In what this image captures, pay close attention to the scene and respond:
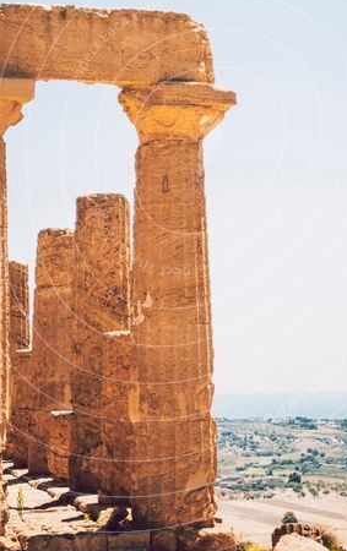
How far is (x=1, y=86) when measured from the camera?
47.2 ft

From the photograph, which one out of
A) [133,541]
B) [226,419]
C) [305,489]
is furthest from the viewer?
[226,419]

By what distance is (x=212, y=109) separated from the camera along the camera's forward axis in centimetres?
1534

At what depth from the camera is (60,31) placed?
1489 centimetres

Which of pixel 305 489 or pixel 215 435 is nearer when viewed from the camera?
pixel 215 435

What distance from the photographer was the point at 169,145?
1543 centimetres

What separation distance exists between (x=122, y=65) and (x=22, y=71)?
1460mm

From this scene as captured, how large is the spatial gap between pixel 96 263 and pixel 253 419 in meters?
50.9

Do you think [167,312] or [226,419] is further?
[226,419]

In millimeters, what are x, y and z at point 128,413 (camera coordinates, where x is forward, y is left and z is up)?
(16976, 717, -2181)

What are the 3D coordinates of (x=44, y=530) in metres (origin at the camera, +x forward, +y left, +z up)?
(14.86, 1.76, -3.50)

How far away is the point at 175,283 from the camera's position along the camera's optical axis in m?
15.2

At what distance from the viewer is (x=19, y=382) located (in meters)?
22.2

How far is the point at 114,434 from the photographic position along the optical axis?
56.3 feet

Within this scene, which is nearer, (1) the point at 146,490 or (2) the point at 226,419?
(1) the point at 146,490

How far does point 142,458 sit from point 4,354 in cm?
244

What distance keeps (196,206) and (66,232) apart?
22.0 feet

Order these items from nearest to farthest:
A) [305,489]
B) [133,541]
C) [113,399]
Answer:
[133,541] → [113,399] → [305,489]

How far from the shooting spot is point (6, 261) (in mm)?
14801

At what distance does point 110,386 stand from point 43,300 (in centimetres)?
427

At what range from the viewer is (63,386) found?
21.1 m

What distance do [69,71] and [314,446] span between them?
44613 mm

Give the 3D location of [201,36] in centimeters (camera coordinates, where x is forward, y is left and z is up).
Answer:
(1555, -42, 361)
